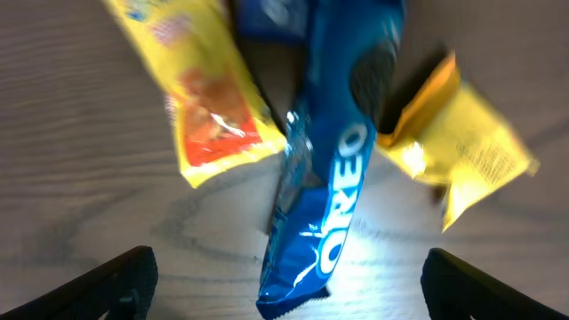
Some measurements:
### If the end effector should aim straight at the cookie packet at x=453, y=145, what in-plane move is needed? Answer in centimetres. Format: JSON Use signs: + is left and up.
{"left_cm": -8.8, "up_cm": 1.3}

### Lateral offset direction of the dark blue packet at x=354, y=34 relative to the TCP: left or right? Format: JSON
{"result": "right"}

### how much further does the gripper need to advance to be level with the cookie packet at x=453, y=145
Answer in centimetres. Format: JSON
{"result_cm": 6.7}

### Looking down the gripper's axis, how far ahead of the tips is the dark blue packet at x=354, y=34? Answer in centimetres. Format: JSON
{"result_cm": 7.0}

